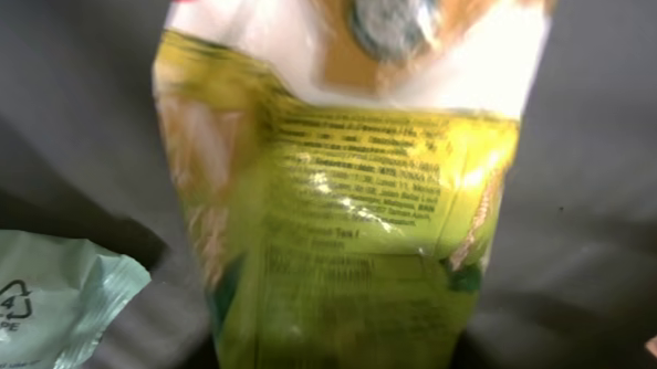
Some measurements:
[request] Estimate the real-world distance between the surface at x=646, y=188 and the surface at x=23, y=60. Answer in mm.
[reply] Roughly 166mm.
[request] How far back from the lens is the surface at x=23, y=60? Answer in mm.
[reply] Roughly 87mm.
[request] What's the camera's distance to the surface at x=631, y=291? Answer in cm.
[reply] Roughly 10.4cm.
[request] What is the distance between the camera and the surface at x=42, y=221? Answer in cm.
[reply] Roughly 9.8cm.
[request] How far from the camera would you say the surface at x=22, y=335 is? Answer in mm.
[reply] Roughly 84mm.
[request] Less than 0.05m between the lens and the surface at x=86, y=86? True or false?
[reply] False.
